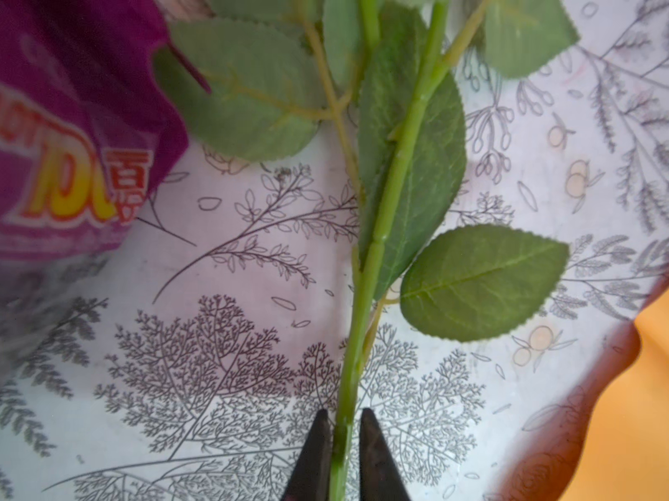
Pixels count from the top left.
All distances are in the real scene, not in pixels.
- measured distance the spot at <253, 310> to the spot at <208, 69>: 3 inches
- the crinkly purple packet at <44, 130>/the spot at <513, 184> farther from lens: the spot at <513, 184>
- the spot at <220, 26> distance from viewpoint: 3 inches
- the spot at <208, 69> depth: 3 inches
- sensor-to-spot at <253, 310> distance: 4 inches
